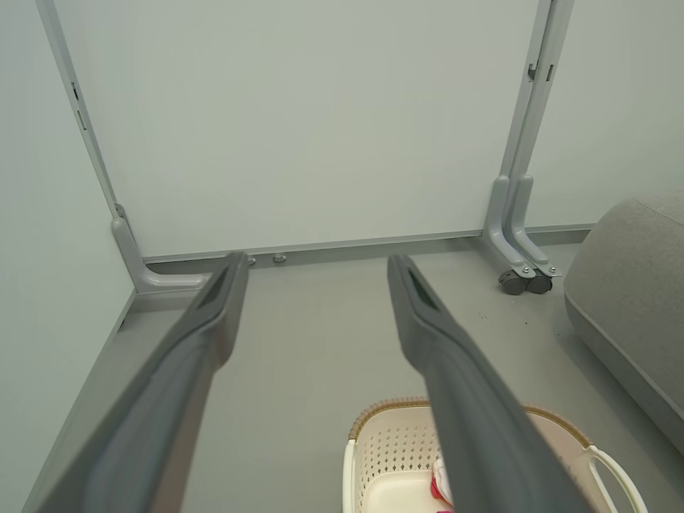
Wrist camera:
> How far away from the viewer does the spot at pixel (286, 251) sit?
Somewhere near 93.5 cm.
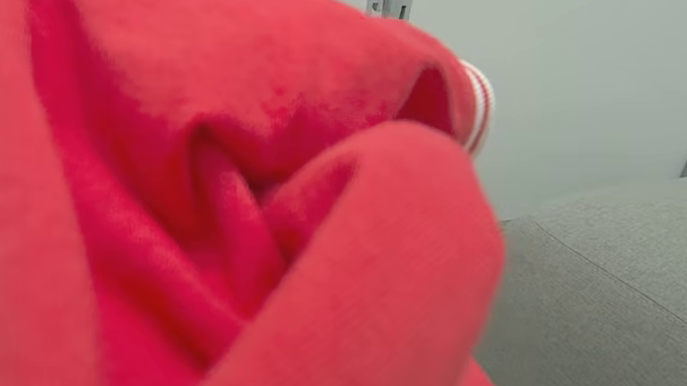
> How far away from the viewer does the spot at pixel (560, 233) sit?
Somewhere near 62.7 cm.
